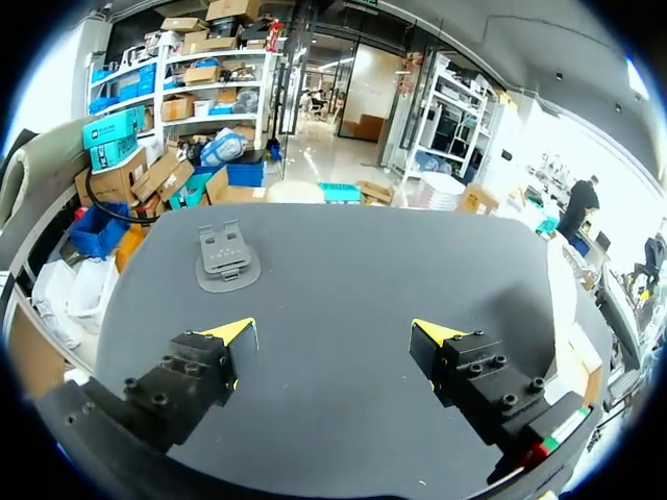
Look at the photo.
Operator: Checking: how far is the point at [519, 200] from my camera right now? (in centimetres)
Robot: That's 99.9 centimetres.
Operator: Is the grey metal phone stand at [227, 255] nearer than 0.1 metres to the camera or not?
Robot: no
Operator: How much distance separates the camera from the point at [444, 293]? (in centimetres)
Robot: 27.8 centimetres from the camera.
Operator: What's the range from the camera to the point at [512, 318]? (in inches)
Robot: It's about 9.9 inches away.
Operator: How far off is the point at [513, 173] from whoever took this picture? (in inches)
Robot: Somewhere near 54.6 inches.
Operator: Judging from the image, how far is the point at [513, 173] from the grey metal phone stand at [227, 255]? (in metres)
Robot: My estimate is 2.136 metres.
